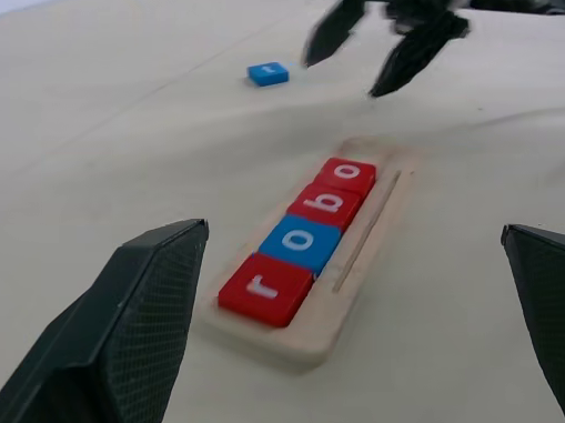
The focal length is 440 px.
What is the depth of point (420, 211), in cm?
25.4
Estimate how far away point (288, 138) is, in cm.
32.5
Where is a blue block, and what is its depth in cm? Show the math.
Position in the image: (268, 73)
Endpoints: (248, 77), (288, 71)
Span in the image = sqrt((288 - 248)^2 + (77 - 71)^2) = 40 px
Real span ≈ 4.0 cm
Depth = focal length * real span / span in the image = 440 * 4.0 / 40 = 44.0 cm
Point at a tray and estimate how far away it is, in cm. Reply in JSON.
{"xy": [304, 334], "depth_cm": 17.6}
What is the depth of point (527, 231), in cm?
9.3
